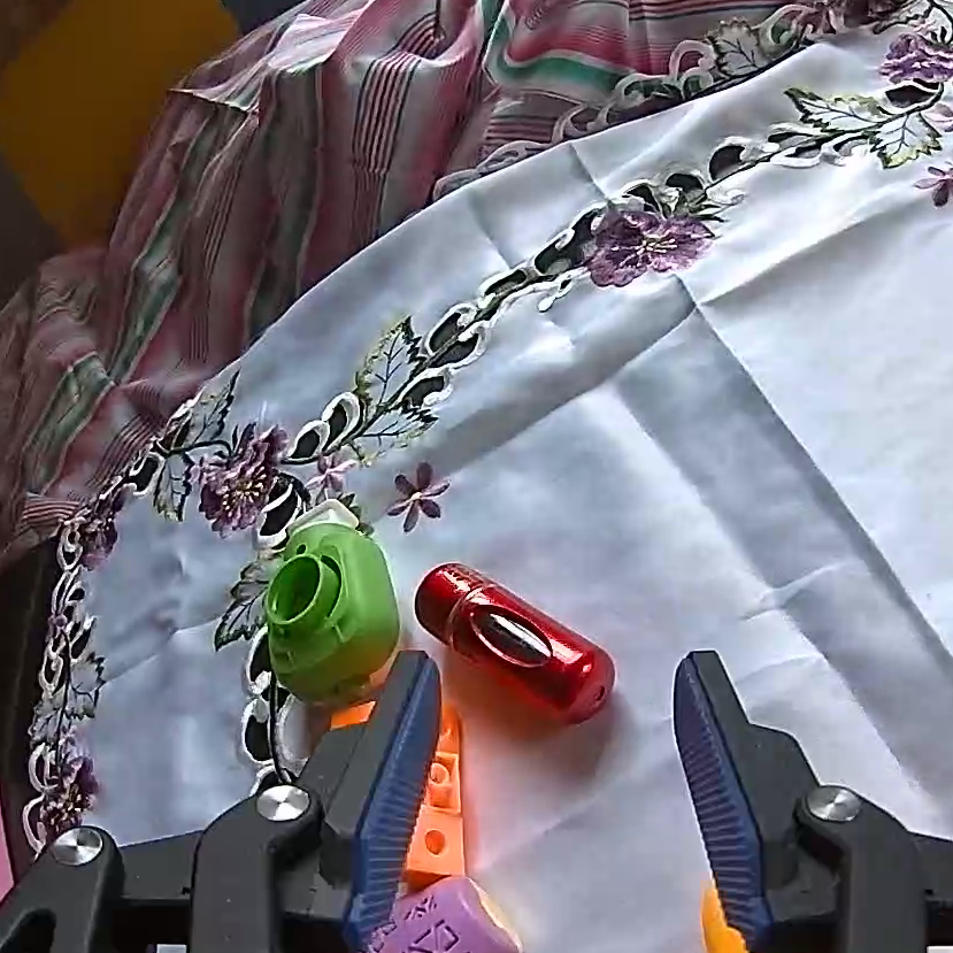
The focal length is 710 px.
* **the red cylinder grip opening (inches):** 0.9
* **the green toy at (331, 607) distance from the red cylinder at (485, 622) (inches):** 2.1
